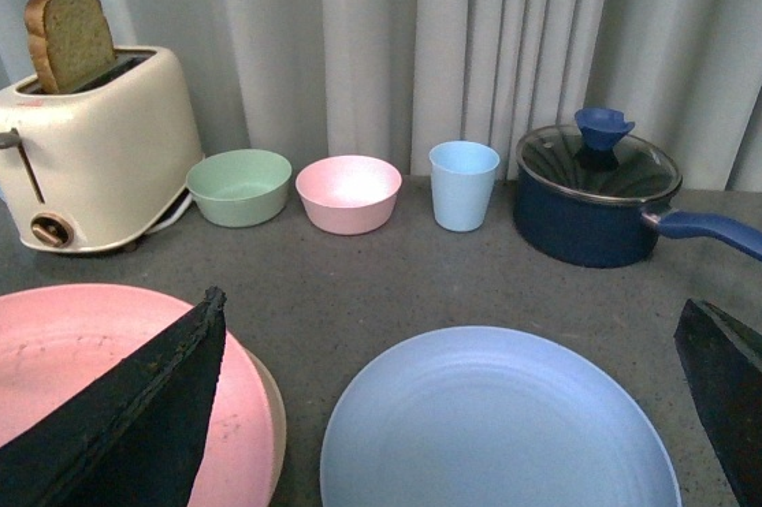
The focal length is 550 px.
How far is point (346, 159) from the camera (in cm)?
65.9
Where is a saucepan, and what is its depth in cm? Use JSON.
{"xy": [598, 186], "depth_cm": 52.1}
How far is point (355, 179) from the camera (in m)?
0.66
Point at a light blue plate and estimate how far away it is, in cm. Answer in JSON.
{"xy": [467, 418], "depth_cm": 39.1}
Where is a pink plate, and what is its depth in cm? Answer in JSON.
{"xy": [38, 343], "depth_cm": 37.1}
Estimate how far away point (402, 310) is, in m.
0.49
